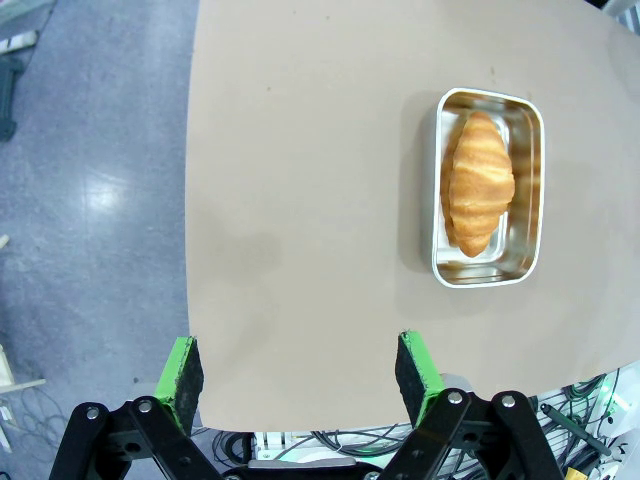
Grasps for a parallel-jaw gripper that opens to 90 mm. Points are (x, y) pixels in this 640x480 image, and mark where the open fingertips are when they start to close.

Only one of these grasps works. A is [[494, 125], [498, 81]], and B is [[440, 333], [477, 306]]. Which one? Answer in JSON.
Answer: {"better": "A", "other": "misses"}

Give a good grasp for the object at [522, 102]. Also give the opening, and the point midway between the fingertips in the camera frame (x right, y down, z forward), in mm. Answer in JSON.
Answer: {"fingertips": [[474, 76], [477, 121]], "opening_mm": 49, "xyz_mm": [162, -152, 332]}

